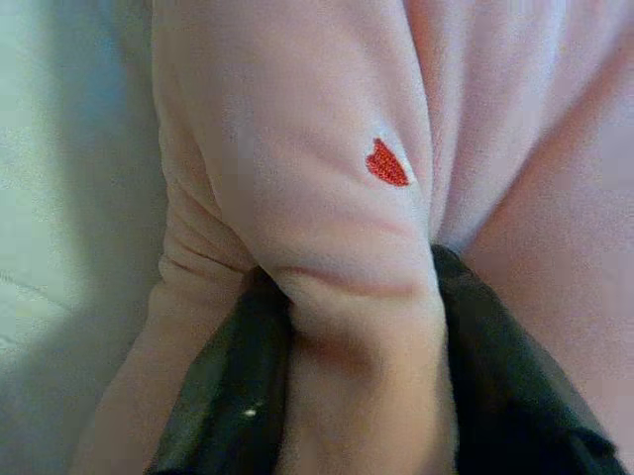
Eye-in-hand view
<question>Who's closer to the camera, pixel (341, 371) or pixel (57, 187)?</question>
<answer>pixel (341, 371)</answer>
<question>depth from camera for the small red heart seen at (387, 163)
Give it in cm. Leave out the unit.</question>
<answer>6.9</answer>
<question>the depth at pixel (354, 55)? Give it in cm. Leave out the unit.</question>
<answer>6.8</answer>
<question>Quick one: depth of pixel (521, 55)? Give it in cm. Leave out the unit.</question>
<answer>8.0</answer>
<question>Which has the larger depth value, pixel (340, 213) or pixel (473, 194)?</question>
<answer>pixel (473, 194)</answer>
<question>Where along the depth axis is pixel (404, 93), counting from the camera? Give it in cm. Leave out the unit.</question>
<answer>7.2</answer>
<question>Can you measure pixel (404, 93) to the small red heart seen at (387, 163)? Give it in cm. Leave out the unit.</question>
<answer>1.4</answer>
